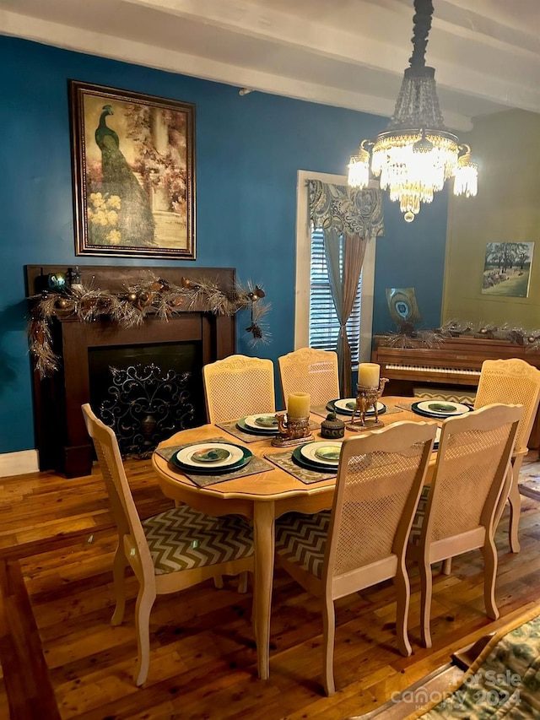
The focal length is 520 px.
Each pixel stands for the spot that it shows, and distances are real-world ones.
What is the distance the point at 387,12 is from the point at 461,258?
109 inches

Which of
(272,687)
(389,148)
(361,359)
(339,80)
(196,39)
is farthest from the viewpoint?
(361,359)

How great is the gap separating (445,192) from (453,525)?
4.11 metres

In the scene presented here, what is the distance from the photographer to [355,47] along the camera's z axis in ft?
11.0

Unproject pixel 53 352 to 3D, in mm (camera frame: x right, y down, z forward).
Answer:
(-1509, -53, 3652)

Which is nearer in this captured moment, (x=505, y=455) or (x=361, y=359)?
(x=505, y=455)

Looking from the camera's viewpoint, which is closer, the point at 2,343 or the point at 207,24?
the point at 207,24

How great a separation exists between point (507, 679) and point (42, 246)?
11.7ft

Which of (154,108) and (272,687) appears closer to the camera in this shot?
(272,687)

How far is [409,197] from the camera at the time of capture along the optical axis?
8.43 feet

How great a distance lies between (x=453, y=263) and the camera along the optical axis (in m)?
5.40

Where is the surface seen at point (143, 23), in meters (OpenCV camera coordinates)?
(-0.78, -2.06, 3.21)

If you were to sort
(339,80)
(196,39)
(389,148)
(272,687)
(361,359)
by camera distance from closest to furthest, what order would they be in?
(272,687), (389,148), (196,39), (339,80), (361,359)

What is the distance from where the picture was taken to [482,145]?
5086 millimetres

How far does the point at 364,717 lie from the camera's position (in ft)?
3.66

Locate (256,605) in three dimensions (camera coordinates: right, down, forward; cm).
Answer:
(-5, 92, 196)

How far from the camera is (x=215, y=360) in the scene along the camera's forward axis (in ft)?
13.9

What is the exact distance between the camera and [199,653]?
2100mm

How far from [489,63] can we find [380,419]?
9.07 feet

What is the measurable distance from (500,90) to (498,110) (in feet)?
3.32

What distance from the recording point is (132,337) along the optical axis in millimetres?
3885

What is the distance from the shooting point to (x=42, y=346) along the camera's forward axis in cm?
347

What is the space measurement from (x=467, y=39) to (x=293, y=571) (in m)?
3.31
